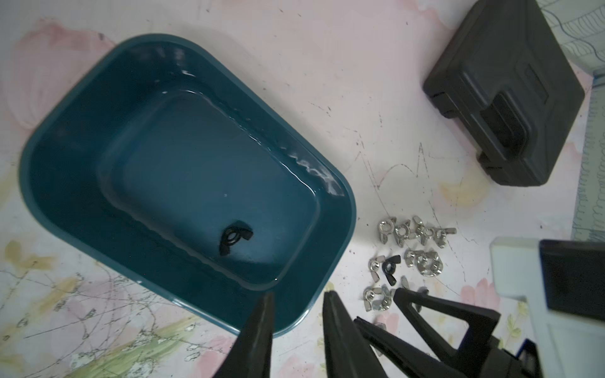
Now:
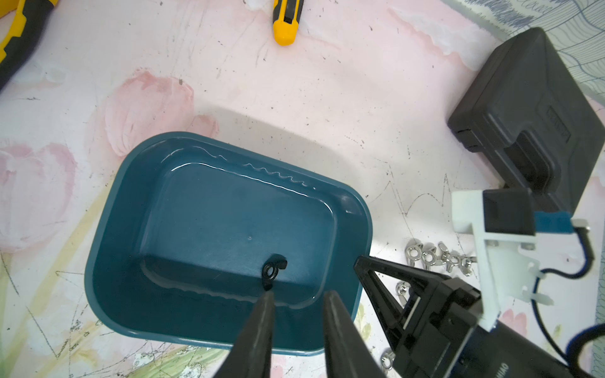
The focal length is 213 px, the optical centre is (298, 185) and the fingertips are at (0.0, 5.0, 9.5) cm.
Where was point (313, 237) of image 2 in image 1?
[287, 217]
